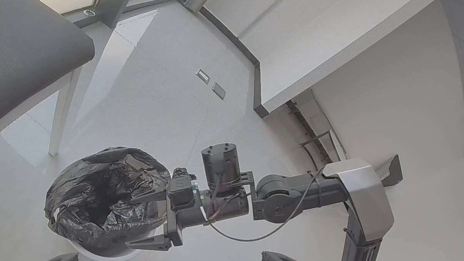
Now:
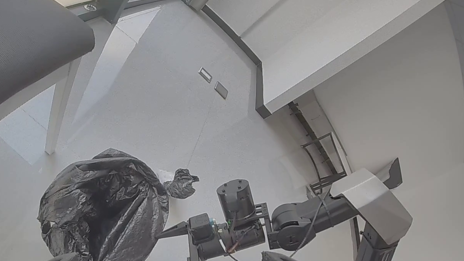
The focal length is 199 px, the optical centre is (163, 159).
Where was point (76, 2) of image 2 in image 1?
[75, 8]
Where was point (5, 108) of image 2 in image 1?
[15, 113]
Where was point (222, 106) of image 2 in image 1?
[220, 106]
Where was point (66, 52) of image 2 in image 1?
[69, 61]
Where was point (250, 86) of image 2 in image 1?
[248, 86]
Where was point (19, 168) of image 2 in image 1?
[24, 169]
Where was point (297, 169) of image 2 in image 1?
[296, 167]
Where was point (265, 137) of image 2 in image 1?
[263, 137]
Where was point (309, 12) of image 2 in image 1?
[306, 11]
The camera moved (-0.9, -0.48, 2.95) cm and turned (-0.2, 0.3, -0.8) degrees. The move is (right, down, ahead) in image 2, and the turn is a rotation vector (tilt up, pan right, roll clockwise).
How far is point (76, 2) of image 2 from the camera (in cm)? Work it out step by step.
In image 1: (75, 8)
Lens distortion: too large to triangulate
Depth ≈ 83.1 cm
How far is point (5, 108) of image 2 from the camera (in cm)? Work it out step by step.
In image 1: (15, 113)
Lens distortion: too large to triangulate
Depth ≈ 21.8 cm
